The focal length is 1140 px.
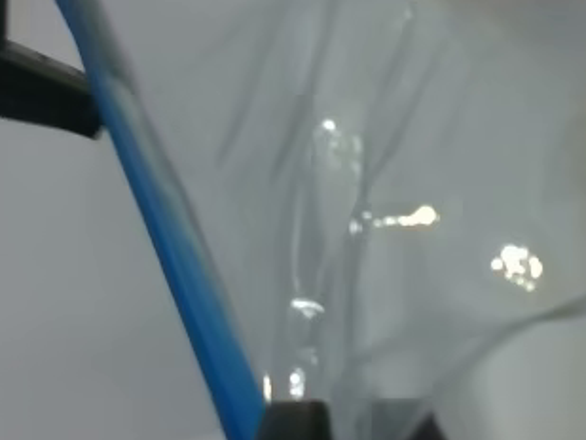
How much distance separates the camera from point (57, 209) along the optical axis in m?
0.711

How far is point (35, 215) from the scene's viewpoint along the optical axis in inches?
27.99

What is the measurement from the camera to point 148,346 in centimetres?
76.1

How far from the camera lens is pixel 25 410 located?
764 millimetres

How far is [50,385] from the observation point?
761 millimetres
